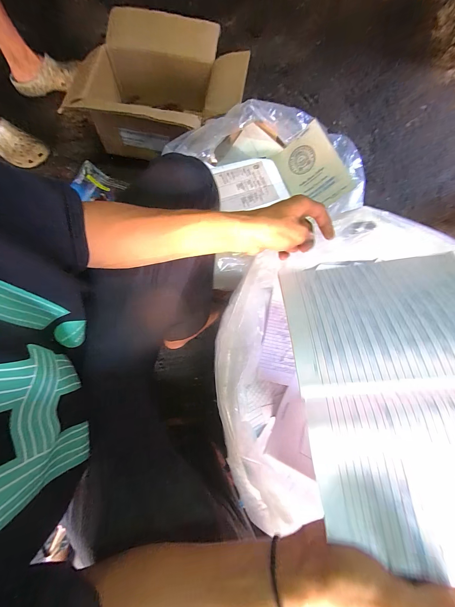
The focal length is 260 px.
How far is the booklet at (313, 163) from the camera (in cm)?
73.1
